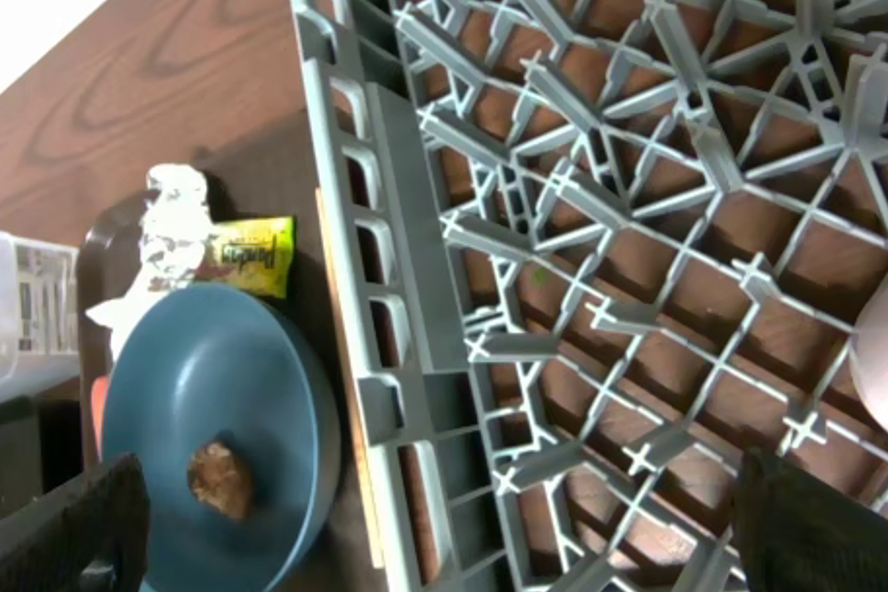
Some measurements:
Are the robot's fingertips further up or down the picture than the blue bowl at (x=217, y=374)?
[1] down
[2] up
[1] down

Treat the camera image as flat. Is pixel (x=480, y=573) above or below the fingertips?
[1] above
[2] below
[2] below

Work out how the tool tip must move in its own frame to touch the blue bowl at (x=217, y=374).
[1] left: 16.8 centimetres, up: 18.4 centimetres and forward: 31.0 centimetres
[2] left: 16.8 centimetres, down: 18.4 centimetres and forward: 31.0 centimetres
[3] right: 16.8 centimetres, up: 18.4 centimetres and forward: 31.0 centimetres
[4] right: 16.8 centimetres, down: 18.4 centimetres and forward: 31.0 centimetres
[2] left: 16.8 centimetres, down: 18.4 centimetres and forward: 31.0 centimetres

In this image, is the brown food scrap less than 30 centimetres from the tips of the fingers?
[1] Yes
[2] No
[2] No

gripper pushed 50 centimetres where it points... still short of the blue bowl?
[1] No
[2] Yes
[1] No

